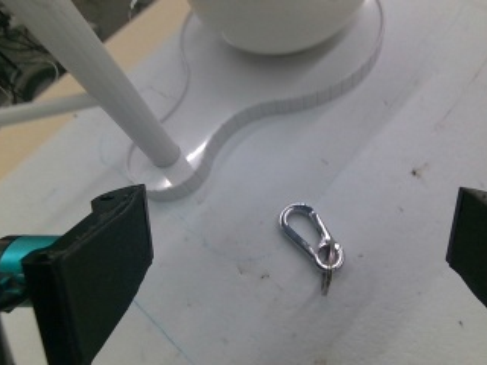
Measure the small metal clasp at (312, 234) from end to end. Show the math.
Physical size ≈ 4.7 cm
Edges: (286, 207), (341, 265)
Apparent size = √((341 - 286)² + (265 - 207)²) = 80 px
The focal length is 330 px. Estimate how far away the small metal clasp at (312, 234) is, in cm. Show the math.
Depth = focal length × physical size / apparent size = 330 × 4.7 / 80 = 19.4 cm
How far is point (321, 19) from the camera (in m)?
0.200
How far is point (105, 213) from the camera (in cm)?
7.6
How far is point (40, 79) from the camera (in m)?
1.270
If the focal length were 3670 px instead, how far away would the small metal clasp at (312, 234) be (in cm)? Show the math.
Depth = focal length × physical size / apparent size = 3670 × 4.7 / 80 = 215.6 cm
